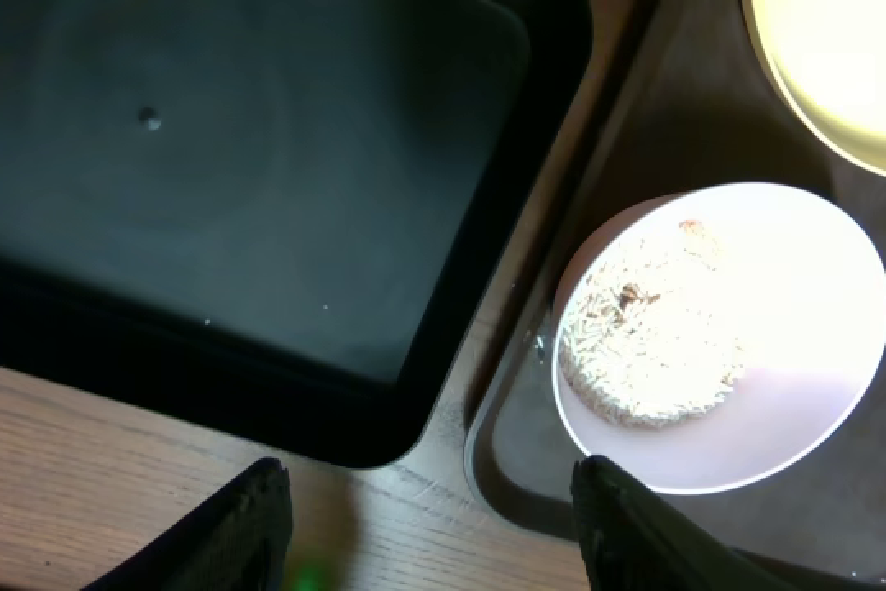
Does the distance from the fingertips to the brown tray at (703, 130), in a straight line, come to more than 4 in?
Yes.
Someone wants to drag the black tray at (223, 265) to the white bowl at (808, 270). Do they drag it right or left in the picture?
Right.
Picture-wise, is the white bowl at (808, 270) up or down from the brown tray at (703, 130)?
Down.
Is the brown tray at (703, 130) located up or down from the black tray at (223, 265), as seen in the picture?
Up.
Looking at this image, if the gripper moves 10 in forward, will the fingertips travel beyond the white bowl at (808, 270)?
Yes.
